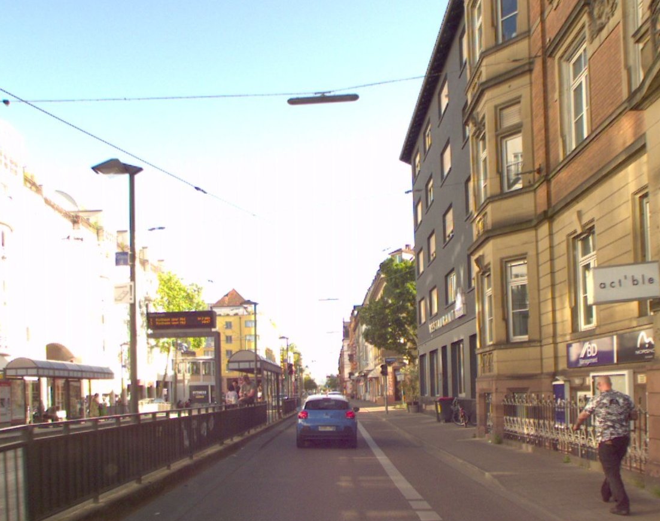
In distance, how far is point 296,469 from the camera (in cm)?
1081

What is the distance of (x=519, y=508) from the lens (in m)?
7.40

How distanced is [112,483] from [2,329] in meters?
33.3

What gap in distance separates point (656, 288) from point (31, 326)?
131 ft

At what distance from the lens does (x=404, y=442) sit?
16532 mm

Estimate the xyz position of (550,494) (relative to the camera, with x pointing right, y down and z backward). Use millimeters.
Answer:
(3277, 3401, -8167)

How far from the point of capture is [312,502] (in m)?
7.71

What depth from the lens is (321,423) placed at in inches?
587

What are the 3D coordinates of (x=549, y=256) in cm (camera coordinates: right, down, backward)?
(523, -4, -1436)

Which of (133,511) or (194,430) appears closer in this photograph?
(133,511)

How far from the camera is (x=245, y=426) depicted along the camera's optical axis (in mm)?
16507

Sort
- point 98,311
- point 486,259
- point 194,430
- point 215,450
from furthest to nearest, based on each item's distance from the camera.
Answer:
point 98,311
point 486,259
point 215,450
point 194,430

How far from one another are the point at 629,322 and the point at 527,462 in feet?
10.3

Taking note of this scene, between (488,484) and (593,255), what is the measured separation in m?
5.85

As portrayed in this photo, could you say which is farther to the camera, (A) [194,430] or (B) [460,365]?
(B) [460,365]

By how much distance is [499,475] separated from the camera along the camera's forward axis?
9492mm

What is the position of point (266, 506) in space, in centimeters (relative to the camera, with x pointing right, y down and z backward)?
(-88, 329, -742)

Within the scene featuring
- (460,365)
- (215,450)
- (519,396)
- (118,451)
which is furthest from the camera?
(460,365)

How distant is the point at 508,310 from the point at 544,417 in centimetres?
352

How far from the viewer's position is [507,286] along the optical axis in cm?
1566

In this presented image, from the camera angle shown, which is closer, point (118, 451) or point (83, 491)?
point (83, 491)

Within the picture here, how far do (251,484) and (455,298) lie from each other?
1665 centimetres

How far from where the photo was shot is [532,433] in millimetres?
12632
